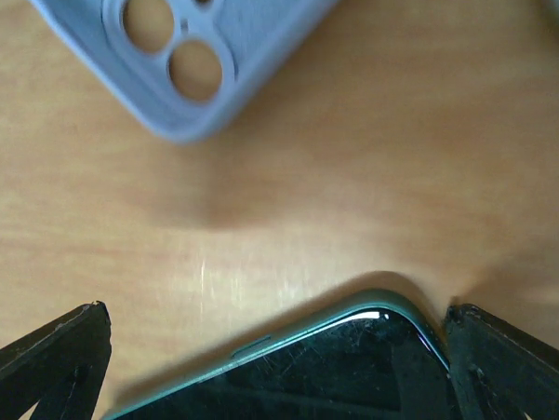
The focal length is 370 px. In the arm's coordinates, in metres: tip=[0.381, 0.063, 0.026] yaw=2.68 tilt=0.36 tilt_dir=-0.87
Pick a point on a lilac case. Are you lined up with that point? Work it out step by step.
Lilac case: pixel (259, 15)
Spot straight below the gripper: (294, 291)
Error right in the image ≈ -0.007 m
Error up in the image ≈ 0.075 m
Image right, in the arm's axes = (cos(yaw), sin(yaw)) = (cos(2.68), sin(2.68)) = (-0.895, 0.445)
Image up, in the arm's axes = (-sin(yaw), cos(yaw)) = (-0.445, -0.895)
Move = error right × image right + error up × image up = -0.007 × (-0.895, 0.445) + 0.075 × (-0.445, -0.895) = (-0.027, -0.070) m
New position = tip + move = (0.381, 0.063) + (-0.027, -0.070) = (0.354, -0.007) m
Length of the move = √((-0.027)² + (-0.070)²) = 0.075 m
Lined up (within 0.02 m)? 0.075 ≥ 0.02, so no
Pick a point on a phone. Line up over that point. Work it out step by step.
Phone: pixel (365, 359)
Spot straight below the gripper: (294, 291)
Error right in the image ≈ 0.022 m
Error up in the image ≈ -0.013 m
Image right, in the arm's axes = (cos(yaw), sin(yaw)) = (cos(2.68), sin(2.68)) = (-0.895, 0.445)
Image up, in the arm's axes = (-sin(yaw), cos(yaw)) = (-0.445, -0.895)
Move = error right × image right + error up × image up = 0.022 × (-0.895, 0.445) + (-0.013) × (-0.445, -0.895) = (-0.014, 0.021) m
New position = tip + move = (0.381, 0.063) + (-0.014, 0.021) = (0.367, 0.084) m
Length of the move = √((-0.014)² + 0.021²) = 0.025 m
Lined up already (within 0.02 m)? 0.025 ≥ 0.02, so no
